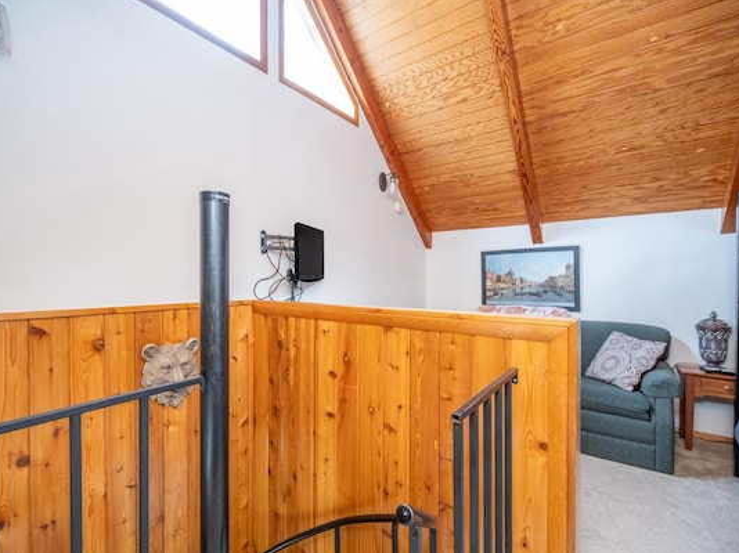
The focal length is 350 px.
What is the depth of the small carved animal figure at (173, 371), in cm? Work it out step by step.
Endpoints: (173, 342), (173, 407)
Actual span ~ 32.0 cm
Apparent span = 407 - 342 = 65 px
Distance = focal length * actual span / apparent span = 350 * 32.0 / 65 = 172.3 cm
